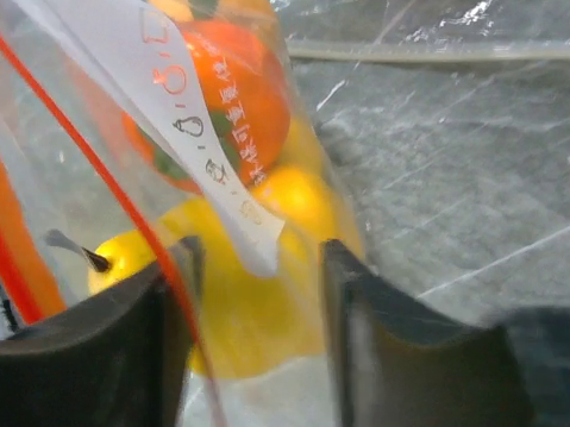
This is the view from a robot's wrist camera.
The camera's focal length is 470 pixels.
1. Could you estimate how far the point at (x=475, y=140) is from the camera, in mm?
About 292 millimeters
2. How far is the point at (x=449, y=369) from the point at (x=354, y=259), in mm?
About 72 millimeters
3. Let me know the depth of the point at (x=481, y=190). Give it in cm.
About 28.0 centimeters
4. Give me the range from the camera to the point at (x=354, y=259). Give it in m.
About 0.119 meters
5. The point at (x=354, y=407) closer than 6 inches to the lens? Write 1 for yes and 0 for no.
1
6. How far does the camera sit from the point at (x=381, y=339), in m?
About 0.073 meters
